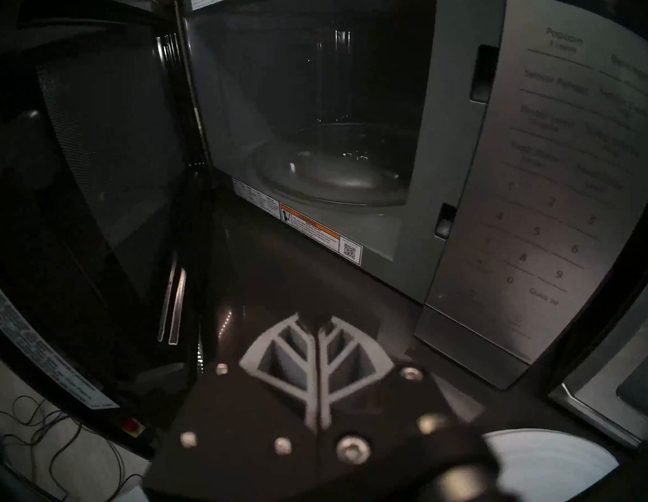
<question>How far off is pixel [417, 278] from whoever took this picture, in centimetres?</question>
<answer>roughly 24.8 cm</answer>
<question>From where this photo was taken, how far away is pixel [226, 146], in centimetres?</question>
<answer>roughly 43.9 cm</answer>
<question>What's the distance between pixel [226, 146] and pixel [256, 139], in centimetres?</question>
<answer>roughly 6.3 cm</answer>
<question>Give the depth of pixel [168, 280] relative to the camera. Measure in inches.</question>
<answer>roughly 8.7 in</answer>
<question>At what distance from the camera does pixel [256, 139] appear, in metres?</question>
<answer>roughly 0.478 m</answer>
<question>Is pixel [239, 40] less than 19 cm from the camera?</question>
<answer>no</answer>
